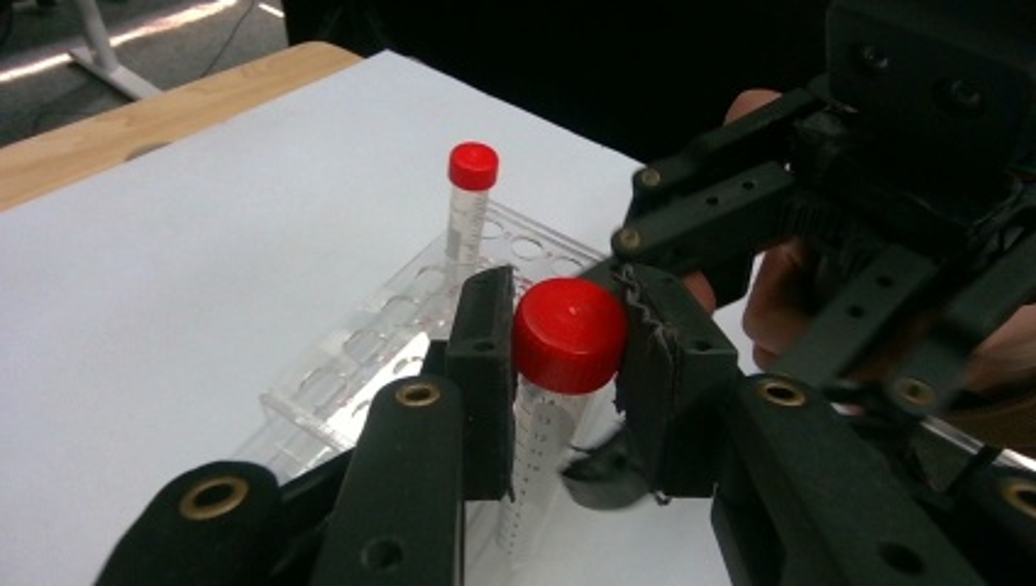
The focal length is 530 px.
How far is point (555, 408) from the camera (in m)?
0.10
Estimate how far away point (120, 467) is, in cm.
23.4
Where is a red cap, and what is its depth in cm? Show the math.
Location: (472, 157)
Edges: (450, 166), (497, 166)
Size in pixels = 497 - 450 = 47 px
True size ≈ 1.9 cm
Distance from the camera = focal length · true size / size in pixels = 530 · 1.9 / 47 = 21.4 cm
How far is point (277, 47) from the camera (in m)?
1.77
